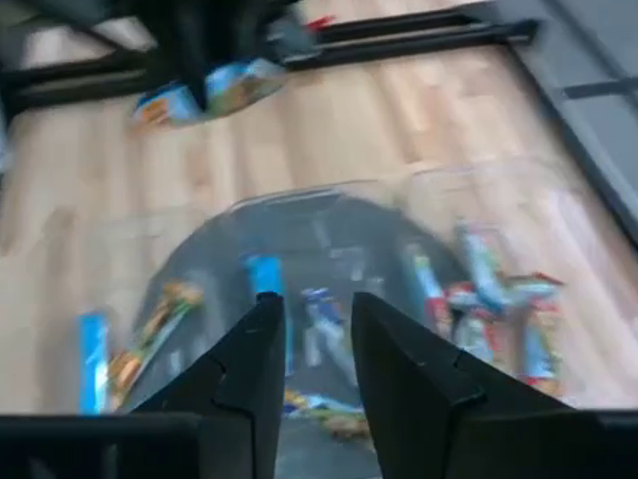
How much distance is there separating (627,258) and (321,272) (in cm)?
34.4

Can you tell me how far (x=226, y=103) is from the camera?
0.305 meters

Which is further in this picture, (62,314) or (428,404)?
(62,314)

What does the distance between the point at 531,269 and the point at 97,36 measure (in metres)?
0.601

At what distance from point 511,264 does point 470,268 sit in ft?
0.217

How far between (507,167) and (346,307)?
0.291m

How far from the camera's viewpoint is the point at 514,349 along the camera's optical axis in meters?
0.475

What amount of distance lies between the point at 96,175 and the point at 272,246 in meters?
0.257

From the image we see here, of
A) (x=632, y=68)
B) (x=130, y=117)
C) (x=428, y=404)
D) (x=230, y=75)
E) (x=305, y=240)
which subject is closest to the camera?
(x=428, y=404)

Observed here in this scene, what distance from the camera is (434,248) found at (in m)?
0.545

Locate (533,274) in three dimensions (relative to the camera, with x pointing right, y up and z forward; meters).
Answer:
(0.223, -0.036, 0.512)

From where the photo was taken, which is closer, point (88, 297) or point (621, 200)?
point (88, 297)

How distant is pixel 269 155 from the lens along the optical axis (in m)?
0.617

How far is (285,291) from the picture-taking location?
50.4cm

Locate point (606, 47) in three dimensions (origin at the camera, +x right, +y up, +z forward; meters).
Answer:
(1.222, 0.820, 2.092)

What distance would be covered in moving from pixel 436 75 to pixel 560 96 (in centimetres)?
16.9

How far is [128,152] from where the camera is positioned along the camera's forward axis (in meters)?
0.611

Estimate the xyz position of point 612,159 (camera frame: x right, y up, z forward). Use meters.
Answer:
(1.040, 0.284, 1.753)

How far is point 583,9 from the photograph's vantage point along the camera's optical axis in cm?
222.8

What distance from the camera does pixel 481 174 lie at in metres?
0.610

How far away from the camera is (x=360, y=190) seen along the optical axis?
590 mm

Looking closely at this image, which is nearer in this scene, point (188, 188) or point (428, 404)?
point (428, 404)

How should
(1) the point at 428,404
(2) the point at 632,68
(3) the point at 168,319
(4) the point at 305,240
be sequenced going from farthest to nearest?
(2) the point at 632,68 → (4) the point at 305,240 → (3) the point at 168,319 → (1) the point at 428,404
